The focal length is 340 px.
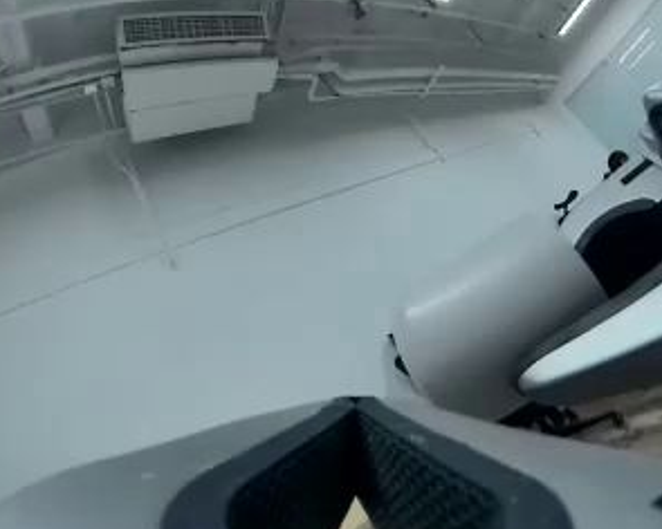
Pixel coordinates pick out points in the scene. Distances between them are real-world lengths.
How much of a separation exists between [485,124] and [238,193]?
10.206 feet

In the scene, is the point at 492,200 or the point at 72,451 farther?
the point at 492,200

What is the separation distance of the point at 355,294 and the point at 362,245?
365mm

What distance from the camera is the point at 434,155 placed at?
2956mm

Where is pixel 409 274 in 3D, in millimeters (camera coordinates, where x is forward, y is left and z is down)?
(2239, -526, 72)

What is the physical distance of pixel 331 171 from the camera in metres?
2.44

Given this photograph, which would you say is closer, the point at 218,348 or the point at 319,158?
the point at 218,348

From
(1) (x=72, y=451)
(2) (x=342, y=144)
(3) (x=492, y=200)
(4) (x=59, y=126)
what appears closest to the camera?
(1) (x=72, y=451)

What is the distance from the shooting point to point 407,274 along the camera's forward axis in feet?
7.34

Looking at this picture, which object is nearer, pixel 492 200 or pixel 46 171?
pixel 46 171

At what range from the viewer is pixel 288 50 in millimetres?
2048

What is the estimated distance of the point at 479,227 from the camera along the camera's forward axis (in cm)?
269.9

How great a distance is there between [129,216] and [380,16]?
292.7 centimetres

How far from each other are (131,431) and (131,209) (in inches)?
47.45

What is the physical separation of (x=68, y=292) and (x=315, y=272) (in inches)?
53.63

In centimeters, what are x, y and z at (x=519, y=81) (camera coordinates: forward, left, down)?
(374.8, -250.9, -239.7)

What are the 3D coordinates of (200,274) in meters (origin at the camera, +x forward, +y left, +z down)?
(1.795, 0.711, 0.062)

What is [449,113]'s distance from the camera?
343.1 centimetres

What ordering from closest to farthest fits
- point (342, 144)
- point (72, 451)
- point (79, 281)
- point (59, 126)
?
1. point (72, 451)
2. point (79, 281)
3. point (59, 126)
4. point (342, 144)

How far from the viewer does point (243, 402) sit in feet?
5.19

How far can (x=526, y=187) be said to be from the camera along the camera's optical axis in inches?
128.39

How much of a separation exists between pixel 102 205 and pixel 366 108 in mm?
2354

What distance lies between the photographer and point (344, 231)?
223.1 centimetres
